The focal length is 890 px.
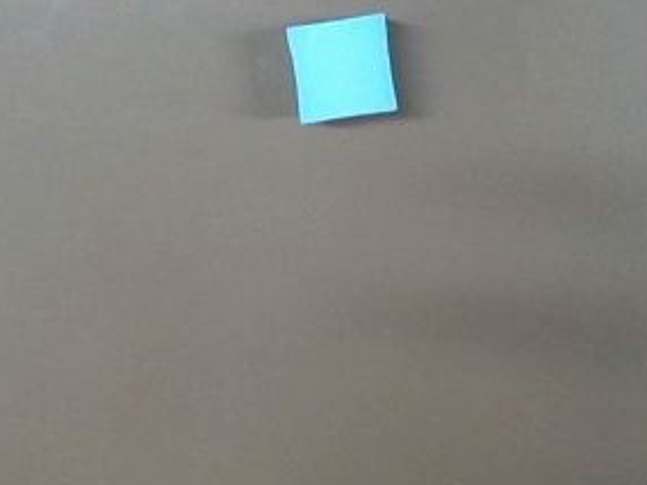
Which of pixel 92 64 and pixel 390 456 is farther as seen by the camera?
pixel 390 456

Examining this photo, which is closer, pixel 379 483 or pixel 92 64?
pixel 92 64

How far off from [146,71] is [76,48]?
5.1 cm

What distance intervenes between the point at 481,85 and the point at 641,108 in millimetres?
109

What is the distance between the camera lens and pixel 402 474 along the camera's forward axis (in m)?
0.667

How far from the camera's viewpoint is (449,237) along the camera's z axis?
0.628m

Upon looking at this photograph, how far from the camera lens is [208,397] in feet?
2.153

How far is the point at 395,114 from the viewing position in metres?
0.611

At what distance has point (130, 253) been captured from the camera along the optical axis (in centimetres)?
63.4

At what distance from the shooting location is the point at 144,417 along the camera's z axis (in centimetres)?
66.1

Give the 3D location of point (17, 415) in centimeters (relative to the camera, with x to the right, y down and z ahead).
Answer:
(-23.4, 13.2, 66.2)

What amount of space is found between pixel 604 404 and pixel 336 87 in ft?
1.011

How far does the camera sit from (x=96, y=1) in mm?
597

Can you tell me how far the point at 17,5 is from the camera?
1.962ft

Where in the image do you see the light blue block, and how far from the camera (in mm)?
(340, 69), 551 mm

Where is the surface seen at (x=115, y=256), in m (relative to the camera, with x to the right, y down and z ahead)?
(-0.152, 0.010, 0.635)

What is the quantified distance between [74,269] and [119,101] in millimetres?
128
